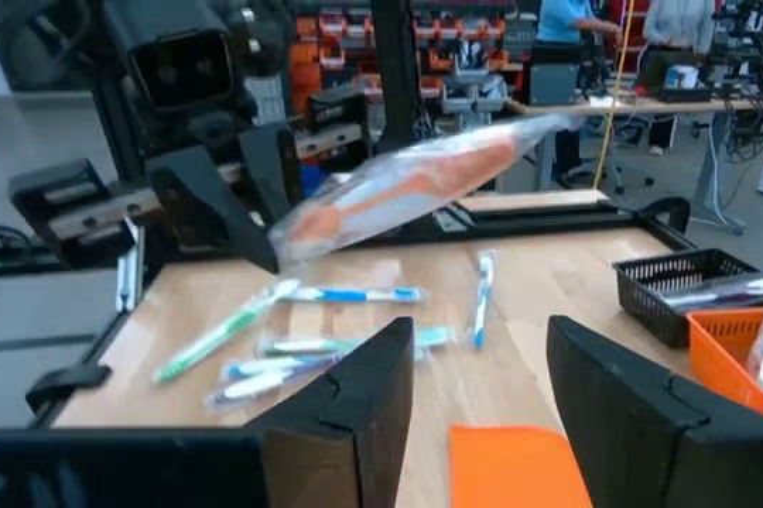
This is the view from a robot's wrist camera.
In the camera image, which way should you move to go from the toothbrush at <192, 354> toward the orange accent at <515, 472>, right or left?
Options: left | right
right
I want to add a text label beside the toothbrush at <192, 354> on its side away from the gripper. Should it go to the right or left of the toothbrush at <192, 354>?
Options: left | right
left
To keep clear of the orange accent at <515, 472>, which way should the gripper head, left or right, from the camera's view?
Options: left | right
left
